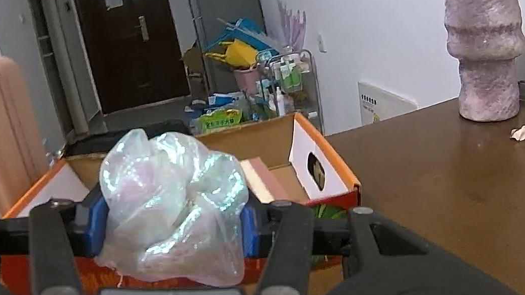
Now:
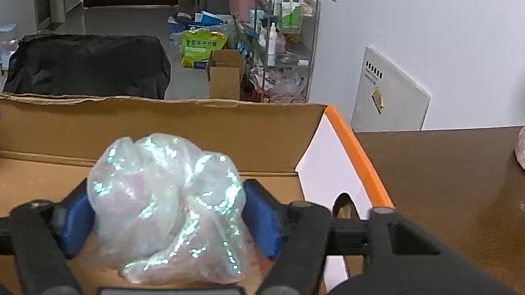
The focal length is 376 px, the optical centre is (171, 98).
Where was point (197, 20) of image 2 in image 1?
[211, 103]
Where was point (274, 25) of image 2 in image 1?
[279, 89]
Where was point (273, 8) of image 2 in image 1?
[274, 73]
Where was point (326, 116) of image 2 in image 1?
[297, 122]
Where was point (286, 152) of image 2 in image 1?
[280, 152]
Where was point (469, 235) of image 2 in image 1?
[415, 166]
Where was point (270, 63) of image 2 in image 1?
hidden
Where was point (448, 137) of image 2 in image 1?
[403, 119]
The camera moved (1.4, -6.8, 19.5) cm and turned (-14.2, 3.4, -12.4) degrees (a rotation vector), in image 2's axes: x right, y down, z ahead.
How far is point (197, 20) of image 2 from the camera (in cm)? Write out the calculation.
In image 1: (211, 103)
Lens distortion: small
Corrected for the turn = (211, 103) rotated by (14.2, -3.4, 12.4) degrees = (198, 15)
Disparity in y = 15 - 20 = -5 px, too small to triangulate
Depth by eye ~ 270.1 cm
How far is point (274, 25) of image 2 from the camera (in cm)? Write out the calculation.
In image 1: (279, 89)
Lens distortion: small
Corrected for the turn = (279, 89) rotated by (14.2, -3.4, 12.4) degrees = (268, 17)
Disparity in y = 17 - 25 = -8 px, too small to triangulate
Depth by eye ~ 175.7 cm
